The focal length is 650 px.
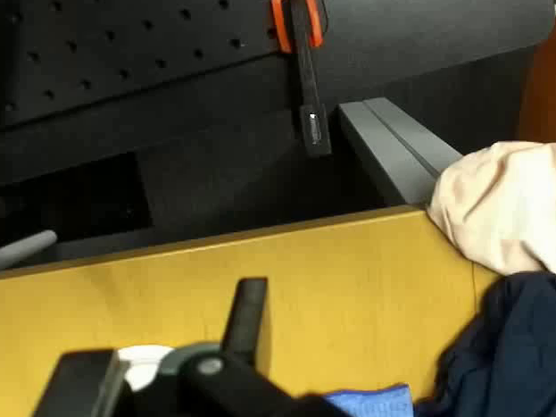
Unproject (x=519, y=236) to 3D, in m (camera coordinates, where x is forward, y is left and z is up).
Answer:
(0.634, -0.241, -0.027)

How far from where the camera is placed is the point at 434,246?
2.186 feet

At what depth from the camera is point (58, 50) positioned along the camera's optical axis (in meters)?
0.464

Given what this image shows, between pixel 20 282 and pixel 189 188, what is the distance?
0.804m

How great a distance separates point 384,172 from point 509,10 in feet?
1.298

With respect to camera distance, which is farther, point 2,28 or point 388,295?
point 388,295

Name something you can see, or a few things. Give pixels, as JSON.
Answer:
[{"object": "plate", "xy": [139, 363]}]

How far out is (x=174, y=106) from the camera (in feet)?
1.560

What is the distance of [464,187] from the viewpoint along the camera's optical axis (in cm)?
65.0

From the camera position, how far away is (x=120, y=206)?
1485mm

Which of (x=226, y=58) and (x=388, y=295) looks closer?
(x=226, y=58)

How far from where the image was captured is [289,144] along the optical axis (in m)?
1.439

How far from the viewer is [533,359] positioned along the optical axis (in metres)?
0.629

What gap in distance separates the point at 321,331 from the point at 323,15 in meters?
0.353

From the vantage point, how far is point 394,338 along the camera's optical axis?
0.694 metres

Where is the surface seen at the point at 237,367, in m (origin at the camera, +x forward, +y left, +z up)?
(0.115, 0.007, -0.028)

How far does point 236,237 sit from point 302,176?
2.619 feet

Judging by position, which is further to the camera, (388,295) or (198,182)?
(198,182)
